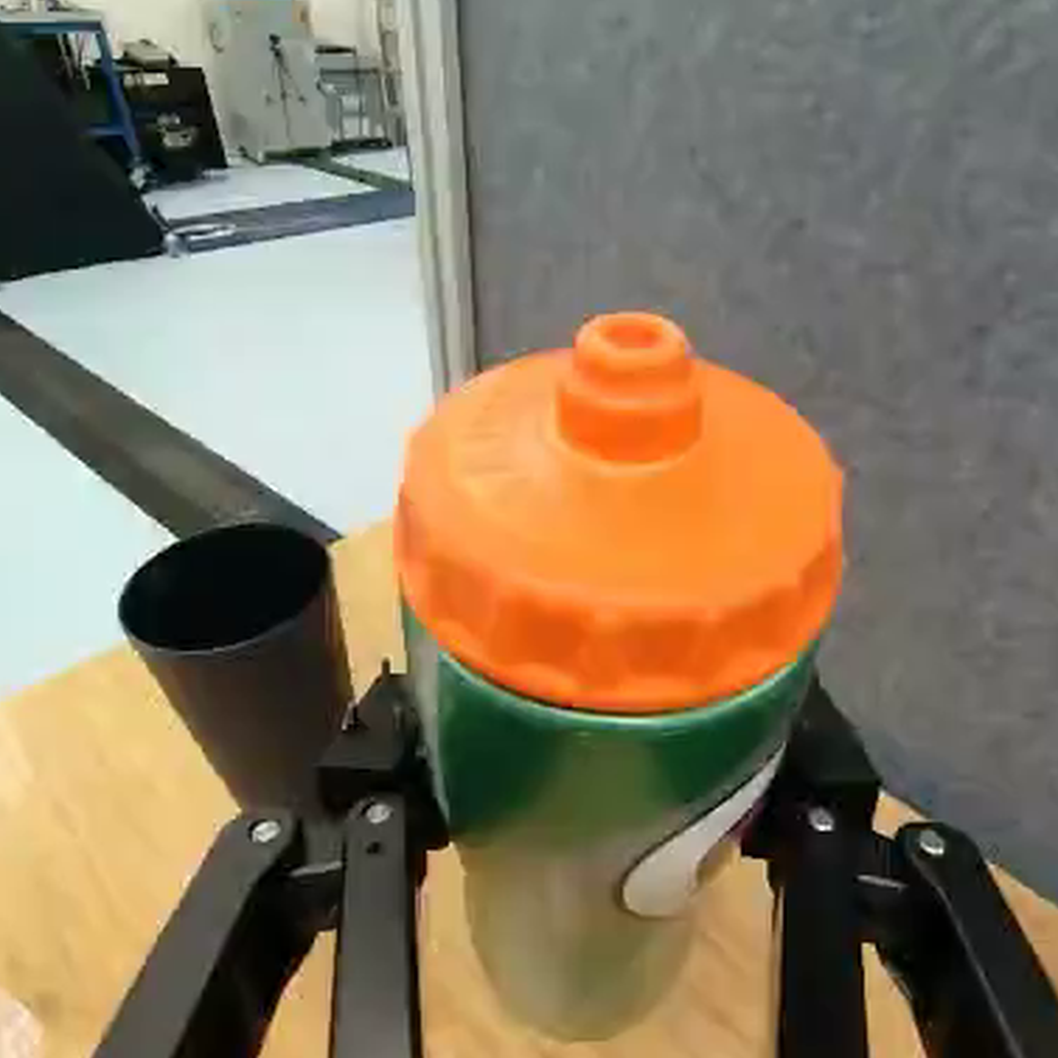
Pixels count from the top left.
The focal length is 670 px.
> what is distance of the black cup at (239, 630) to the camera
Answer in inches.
14.3 in.
